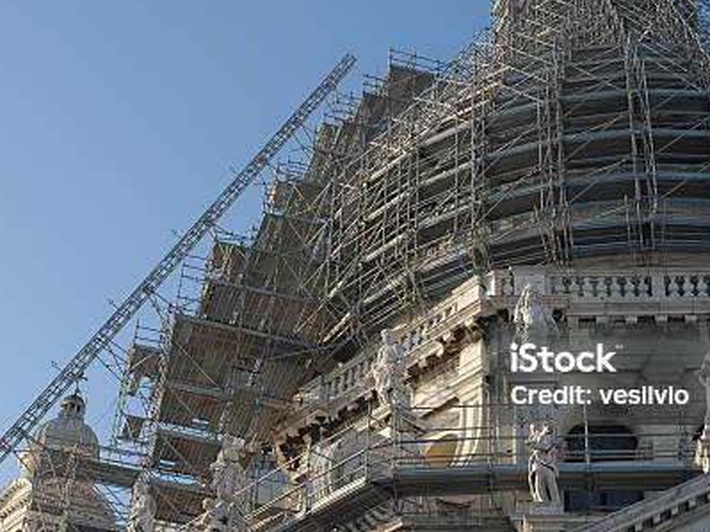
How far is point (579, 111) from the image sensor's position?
52699 millimetres

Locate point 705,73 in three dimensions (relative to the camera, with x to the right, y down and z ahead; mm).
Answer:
(11900, -6524, 52557)

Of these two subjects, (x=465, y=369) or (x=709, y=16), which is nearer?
(x=465, y=369)

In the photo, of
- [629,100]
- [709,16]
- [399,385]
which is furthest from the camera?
[709,16]

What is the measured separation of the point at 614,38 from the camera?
2319 inches

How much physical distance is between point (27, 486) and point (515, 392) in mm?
31379

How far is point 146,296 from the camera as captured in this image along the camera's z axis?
234 ft

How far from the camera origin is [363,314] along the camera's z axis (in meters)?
51.8

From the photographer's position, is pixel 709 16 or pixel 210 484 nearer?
pixel 210 484

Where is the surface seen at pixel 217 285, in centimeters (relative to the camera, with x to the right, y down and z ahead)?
(-498, 71, 5680)

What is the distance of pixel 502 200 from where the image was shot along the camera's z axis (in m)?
50.1

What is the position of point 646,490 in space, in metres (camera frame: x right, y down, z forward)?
(7.14, 5.49, 38.02)

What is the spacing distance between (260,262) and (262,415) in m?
7.63

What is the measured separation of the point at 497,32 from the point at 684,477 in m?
33.2

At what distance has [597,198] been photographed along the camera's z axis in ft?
164

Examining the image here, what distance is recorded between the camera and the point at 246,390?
176 feet

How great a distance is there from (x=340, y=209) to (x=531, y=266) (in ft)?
41.4

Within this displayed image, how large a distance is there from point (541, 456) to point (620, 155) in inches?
727

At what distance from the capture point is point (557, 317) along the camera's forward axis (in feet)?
144

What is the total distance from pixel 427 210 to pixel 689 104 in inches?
376

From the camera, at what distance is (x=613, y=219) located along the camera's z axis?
156 ft

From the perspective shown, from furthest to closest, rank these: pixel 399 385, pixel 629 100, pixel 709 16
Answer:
pixel 709 16 > pixel 629 100 > pixel 399 385

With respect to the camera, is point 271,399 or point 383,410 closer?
point 383,410
